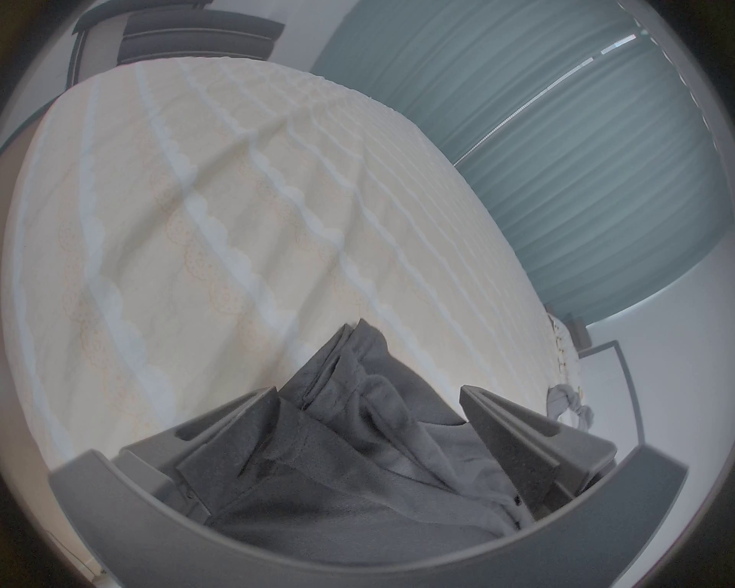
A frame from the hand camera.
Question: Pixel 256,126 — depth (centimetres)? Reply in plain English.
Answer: The camera is separated from pixel 256,126 by 15.3 cm.

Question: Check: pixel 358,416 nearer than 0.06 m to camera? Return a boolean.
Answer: false

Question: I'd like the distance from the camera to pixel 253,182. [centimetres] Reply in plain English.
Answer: The estimated depth of pixel 253,182 from the camera is 13.3 cm.

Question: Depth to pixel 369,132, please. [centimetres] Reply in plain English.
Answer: Pixel 369,132 sits 34.5 cm from the camera.

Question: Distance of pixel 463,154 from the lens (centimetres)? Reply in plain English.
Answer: Pixel 463,154 sits 111.3 cm from the camera.

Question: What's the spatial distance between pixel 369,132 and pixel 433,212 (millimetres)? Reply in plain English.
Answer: Taking depth into account, pixel 369,132 and pixel 433,212 are 220 mm apart.

